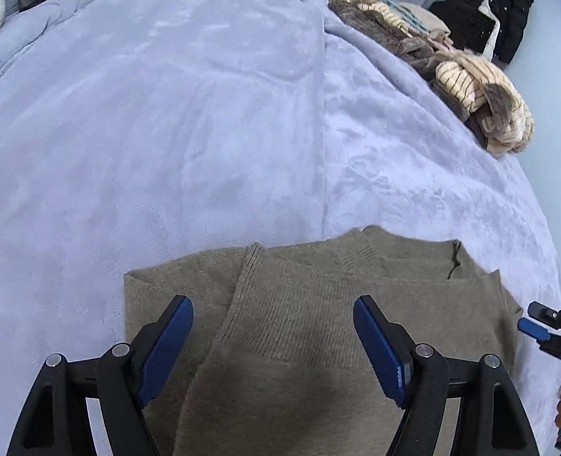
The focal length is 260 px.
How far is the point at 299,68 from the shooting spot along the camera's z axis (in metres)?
0.33

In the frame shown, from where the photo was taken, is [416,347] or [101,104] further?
[101,104]

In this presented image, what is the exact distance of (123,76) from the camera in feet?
0.74

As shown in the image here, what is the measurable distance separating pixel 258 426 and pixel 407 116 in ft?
1.40

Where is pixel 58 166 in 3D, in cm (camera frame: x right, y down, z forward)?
(-20.5, -5.8, 16.4)

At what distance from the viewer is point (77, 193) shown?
0.541 ft

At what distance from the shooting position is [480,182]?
32.8 centimetres

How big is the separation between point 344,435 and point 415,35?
87.6 centimetres

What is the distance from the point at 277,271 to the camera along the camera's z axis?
190mm

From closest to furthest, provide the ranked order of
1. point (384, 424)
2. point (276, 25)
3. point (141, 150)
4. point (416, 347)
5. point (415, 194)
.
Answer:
point (416, 347) → point (384, 424) → point (141, 150) → point (415, 194) → point (276, 25)

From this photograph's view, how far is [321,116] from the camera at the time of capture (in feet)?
0.95

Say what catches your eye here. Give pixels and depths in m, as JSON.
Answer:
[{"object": "lavender blanket", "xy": [146, 134], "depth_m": 0.207}, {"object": "bed", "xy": [166, 134], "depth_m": 0.215}]

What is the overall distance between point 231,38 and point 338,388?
0.46 meters

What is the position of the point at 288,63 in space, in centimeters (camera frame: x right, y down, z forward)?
(1.4, -24.3, 32.3)

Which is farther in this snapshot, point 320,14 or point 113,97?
point 320,14

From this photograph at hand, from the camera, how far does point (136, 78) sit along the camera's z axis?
0.756 feet

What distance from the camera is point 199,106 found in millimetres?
239
